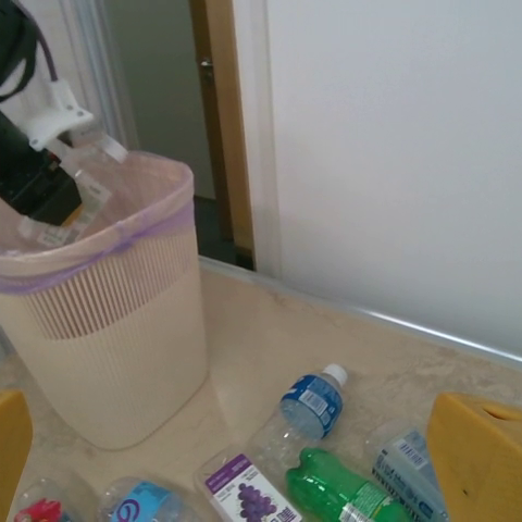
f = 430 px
In the gripper frame, what's the up/down move from the current aim to the green bottle? I need it in centimeters. Tell me briefly.
Approximately 31.1 cm down.

Please report the left/right offset of the green bottle from the gripper. I need it in centimeters. Answer in a sentence.
I'd say 9.4 cm to the right.

How far are the gripper fingertips from the label at x=310, y=390? I need it in centimeters. Tell me briefly.
About 43.6 cm.

How far ahead of your fingertips is the green bottle, counting only the way the gripper faces? I need it in centimeters. Tell me briefly.
About 19.8 cm, forward only.

